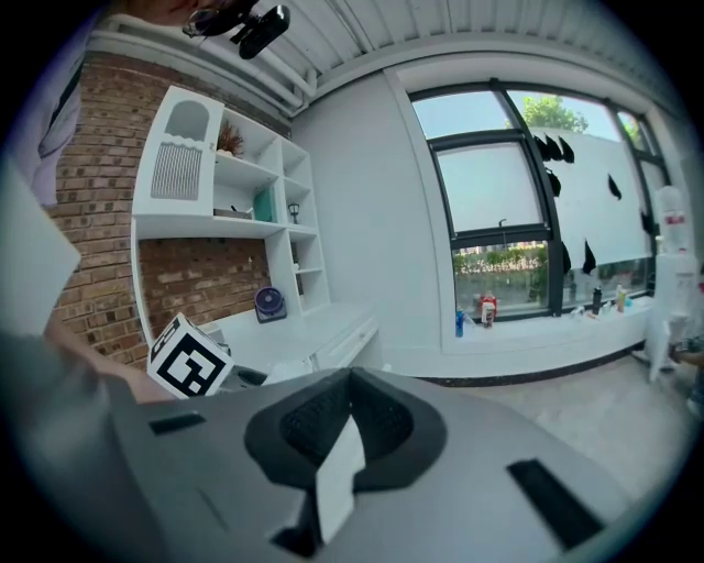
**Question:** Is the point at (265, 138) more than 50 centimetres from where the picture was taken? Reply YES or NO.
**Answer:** YES

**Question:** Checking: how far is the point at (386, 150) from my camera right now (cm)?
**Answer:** 95.6 centimetres

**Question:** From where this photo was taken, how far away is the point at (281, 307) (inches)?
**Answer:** 34.1 inches

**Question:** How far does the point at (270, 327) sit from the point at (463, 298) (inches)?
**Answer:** 54.4 inches

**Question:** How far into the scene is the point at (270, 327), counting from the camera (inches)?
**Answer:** 29.4 inches

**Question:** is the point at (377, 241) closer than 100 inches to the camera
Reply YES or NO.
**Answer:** YES

